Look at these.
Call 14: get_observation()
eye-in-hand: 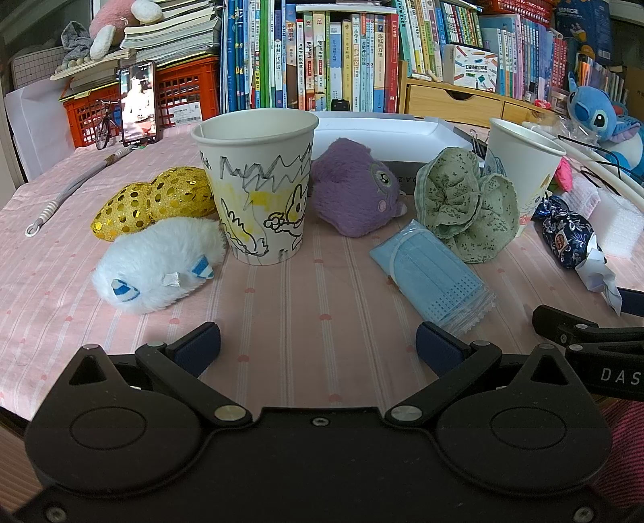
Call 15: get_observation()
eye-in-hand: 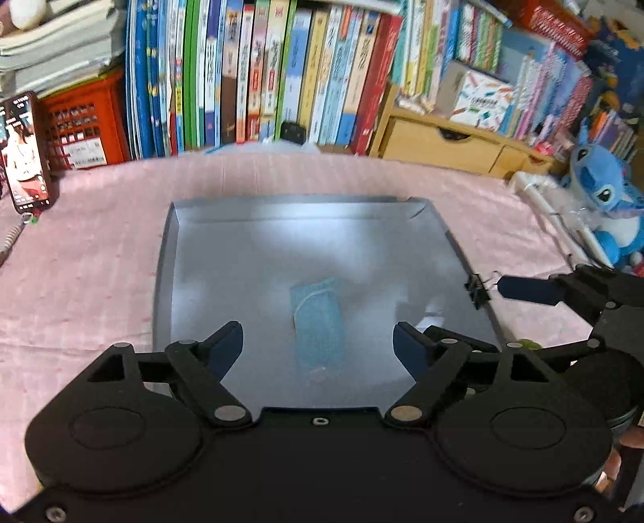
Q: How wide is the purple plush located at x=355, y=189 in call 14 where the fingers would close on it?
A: about 0.071 metres
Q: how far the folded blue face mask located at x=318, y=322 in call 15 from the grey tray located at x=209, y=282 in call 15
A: about 0.101 metres
